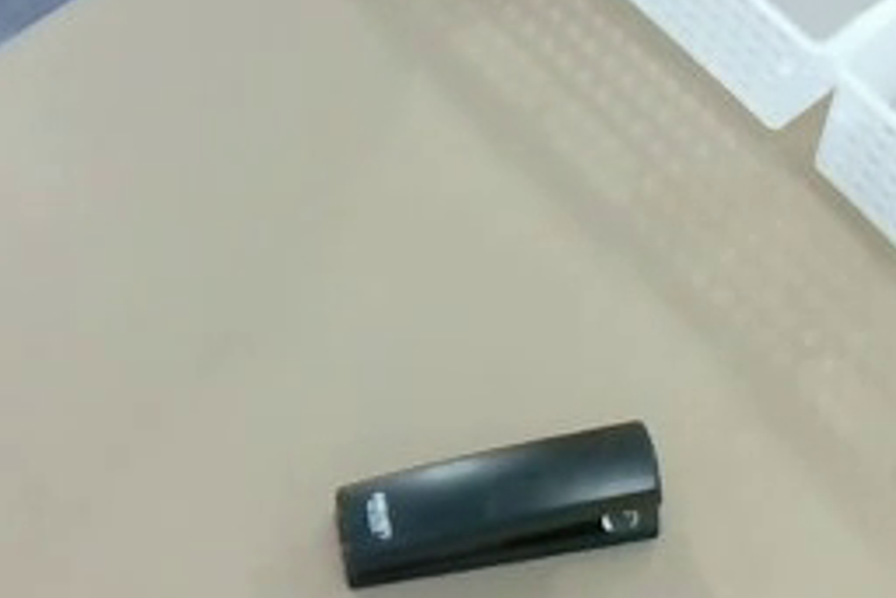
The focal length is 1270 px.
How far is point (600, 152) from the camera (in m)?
0.538
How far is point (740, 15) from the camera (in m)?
0.496
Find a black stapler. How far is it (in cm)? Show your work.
Location: (502, 505)
Endpoints: (337, 533), (661, 477)
Size in pixels = sqrt((661 - 337)^2 + (533 - 477)^2) = 329 px
True size ≈ 11.4 cm
Distance from the camera = focal length * true size / size in pixels = 1270 * 11.4 / 329 = 44.0 cm
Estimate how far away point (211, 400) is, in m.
0.499
